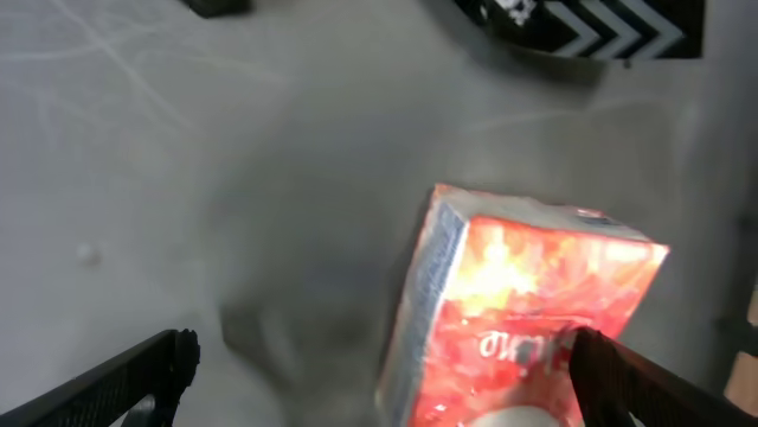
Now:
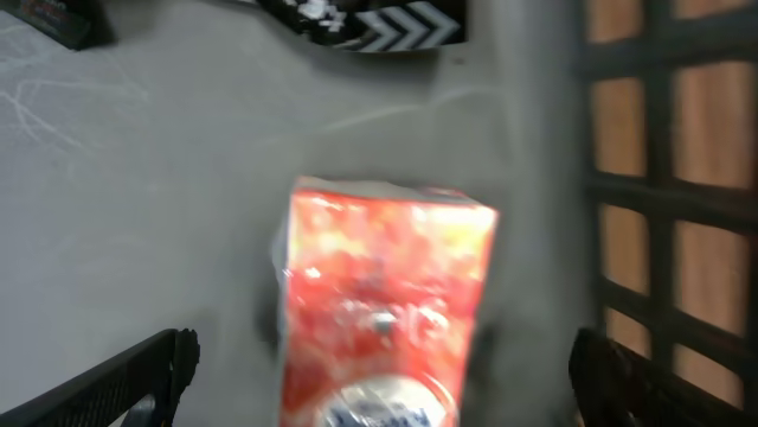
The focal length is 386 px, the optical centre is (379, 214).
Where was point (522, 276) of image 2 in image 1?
[640, 306]
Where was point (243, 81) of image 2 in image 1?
[388, 68]
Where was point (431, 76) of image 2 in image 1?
[596, 81]
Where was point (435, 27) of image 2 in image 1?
[652, 35]
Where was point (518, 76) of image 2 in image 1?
[691, 89]
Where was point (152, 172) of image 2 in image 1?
[272, 164]
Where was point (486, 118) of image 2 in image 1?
[643, 133]
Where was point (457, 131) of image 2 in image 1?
[609, 146]
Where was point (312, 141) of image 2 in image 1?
[451, 144]
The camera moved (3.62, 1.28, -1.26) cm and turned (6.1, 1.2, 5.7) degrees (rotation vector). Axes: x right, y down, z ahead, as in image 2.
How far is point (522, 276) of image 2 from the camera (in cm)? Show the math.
In image 1: (640, 306)
Lens distortion: small
Corrected for the turn = (640, 306) rotated by (-6.1, -1.2, -5.7) degrees = (645, 322)
Disparity in x = 645 - 522 = 123 px
Pixels from centre = 645 - 379 = 266 px
Depth = (focal length * move right - pixels from centre * move ahead) / disparity = (386 * 3.62 - 266 * (-1.26)) / 123 = (1397.32 - (-335.16)) / 123 = 1732.48 / 123 = 14.1 cm
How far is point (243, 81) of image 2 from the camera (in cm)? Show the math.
In image 1: (388, 68)
Lens distortion: small
Corrected for the turn = (388, 68) rotated by (-6.1, -1.2, -5.7) degrees = (368, 113)
Disparity in x = 368 - 243 = 125 px
Pixels from centre = 368 - 379 = -11 px
Depth = (focal length * move right - pixels from centre * move ahead) / disparity = (386 * 3.62 - (-11) * (-1.26)) / 125 = (1397.32 - 13.86) / 125 = 1383.46 / 125 = 11.1 cm
